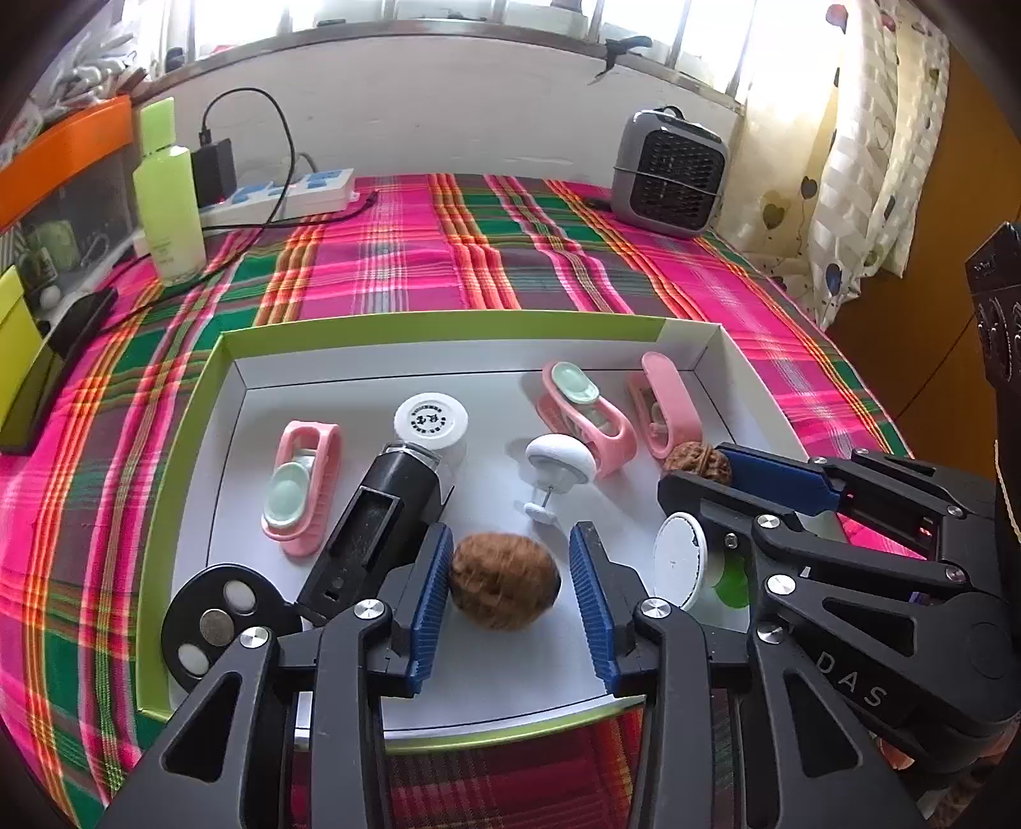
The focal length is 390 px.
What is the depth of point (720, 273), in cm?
32.4
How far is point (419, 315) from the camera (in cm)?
14.9
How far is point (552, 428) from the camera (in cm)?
16.4
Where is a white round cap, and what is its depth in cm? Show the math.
Location: (434, 421)
Edge pixels: (398, 408), (465, 432)
Span in pixels = sqrt((465 - 398)^2 + (432 - 408)^2) = 71 px
Real span: about 2.6 cm
Distance = focal length * real span / span in pixels = 390 * 2.6 / 71 = 14.3 cm
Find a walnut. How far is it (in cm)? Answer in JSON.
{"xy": [505, 577], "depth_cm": 10.0}
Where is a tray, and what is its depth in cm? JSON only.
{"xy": [349, 370], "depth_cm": 16.2}
